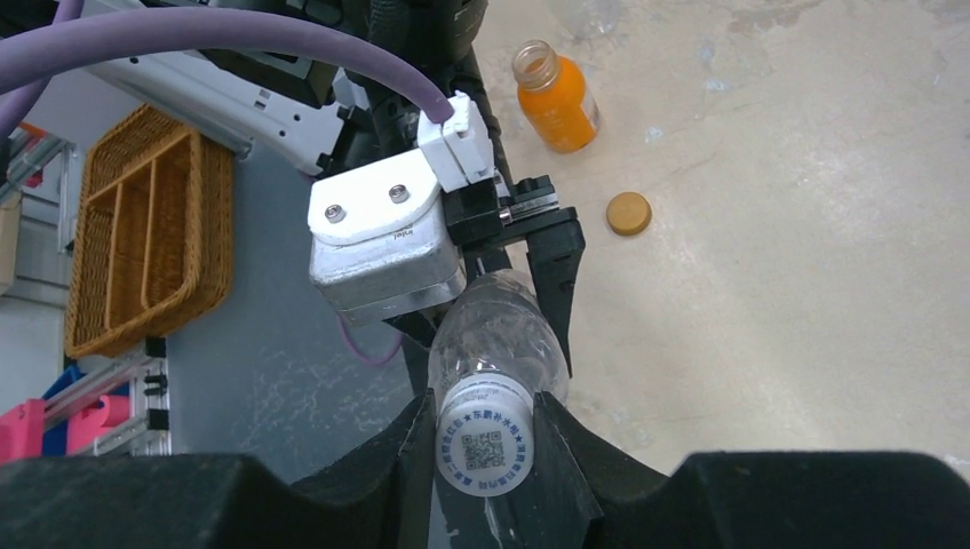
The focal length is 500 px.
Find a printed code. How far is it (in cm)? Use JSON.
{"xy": [483, 445], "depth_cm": 12.9}
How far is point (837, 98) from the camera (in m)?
0.411
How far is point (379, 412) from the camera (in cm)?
53.2
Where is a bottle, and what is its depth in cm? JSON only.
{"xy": [557, 102], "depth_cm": 44.1}
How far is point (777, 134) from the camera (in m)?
0.426
